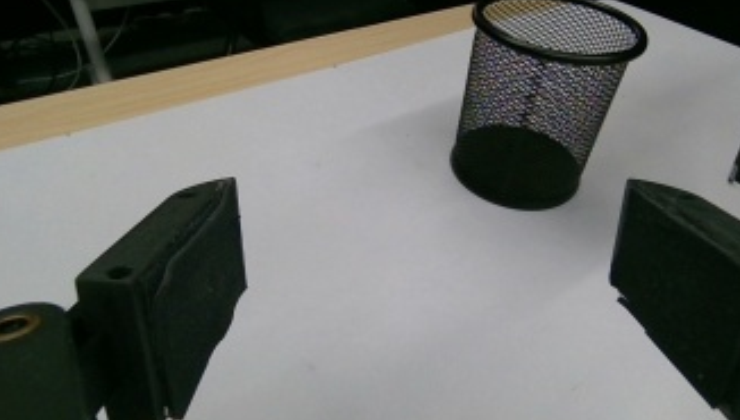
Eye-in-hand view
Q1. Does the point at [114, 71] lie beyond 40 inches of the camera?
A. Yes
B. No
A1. A.

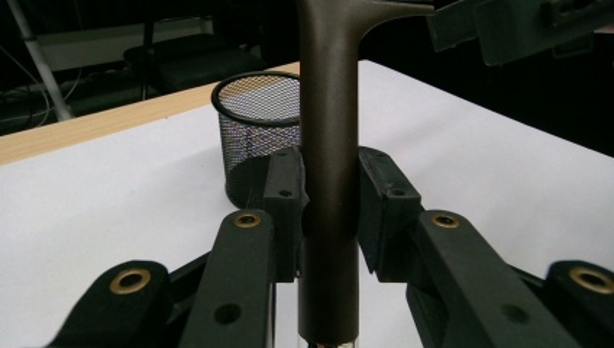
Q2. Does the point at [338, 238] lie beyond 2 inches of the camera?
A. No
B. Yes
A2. B.

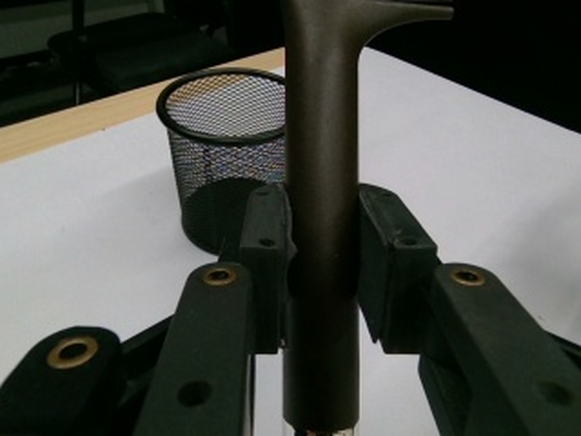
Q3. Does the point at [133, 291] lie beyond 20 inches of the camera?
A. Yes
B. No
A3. B.

